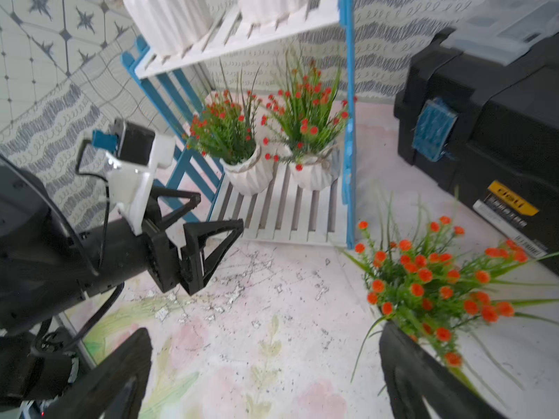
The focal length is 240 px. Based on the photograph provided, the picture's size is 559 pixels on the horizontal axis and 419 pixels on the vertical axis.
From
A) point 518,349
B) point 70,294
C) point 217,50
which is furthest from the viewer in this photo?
point 518,349

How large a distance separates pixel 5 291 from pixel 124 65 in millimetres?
286

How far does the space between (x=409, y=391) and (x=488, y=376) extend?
29.9cm

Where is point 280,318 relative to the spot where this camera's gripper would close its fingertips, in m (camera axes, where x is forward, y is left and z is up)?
(0.271, -0.006, -0.109)

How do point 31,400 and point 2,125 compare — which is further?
point 2,125

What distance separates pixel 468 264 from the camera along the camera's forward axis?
0.220 metres

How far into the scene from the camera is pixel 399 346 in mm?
85

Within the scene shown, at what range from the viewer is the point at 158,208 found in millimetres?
241

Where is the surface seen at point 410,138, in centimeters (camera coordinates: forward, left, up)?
(38.7, -20.6, 10.5)

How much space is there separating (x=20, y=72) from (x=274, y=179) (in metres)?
0.567

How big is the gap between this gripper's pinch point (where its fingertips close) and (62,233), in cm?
16.3

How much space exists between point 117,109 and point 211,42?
502 millimetres

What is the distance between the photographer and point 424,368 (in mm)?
74

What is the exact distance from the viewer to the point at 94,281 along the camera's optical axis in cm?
19.0

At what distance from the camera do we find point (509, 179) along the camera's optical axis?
0.278 metres

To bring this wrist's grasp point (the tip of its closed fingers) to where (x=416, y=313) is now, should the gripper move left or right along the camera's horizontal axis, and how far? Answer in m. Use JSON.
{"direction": "right", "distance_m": 0.116}

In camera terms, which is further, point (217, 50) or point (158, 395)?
point (158, 395)

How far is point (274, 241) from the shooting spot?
16.63 inches

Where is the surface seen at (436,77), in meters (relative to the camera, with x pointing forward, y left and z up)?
(0.300, -0.191, 0.152)

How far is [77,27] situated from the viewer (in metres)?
0.498

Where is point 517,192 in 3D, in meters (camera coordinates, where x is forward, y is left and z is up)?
(0.282, -0.264, 0.018)

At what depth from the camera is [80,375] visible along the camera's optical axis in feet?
1.323

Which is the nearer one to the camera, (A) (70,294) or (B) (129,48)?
(A) (70,294)

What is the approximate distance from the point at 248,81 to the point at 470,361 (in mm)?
754

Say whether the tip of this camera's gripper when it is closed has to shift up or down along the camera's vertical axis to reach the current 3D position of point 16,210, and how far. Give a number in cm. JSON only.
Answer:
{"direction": "up", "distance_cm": 4.8}

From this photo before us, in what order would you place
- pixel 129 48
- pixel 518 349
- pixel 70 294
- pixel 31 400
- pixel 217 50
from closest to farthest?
pixel 70 294 < pixel 217 50 < pixel 518 349 < pixel 31 400 < pixel 129 48

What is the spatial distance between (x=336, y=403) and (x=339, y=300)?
0.115 m
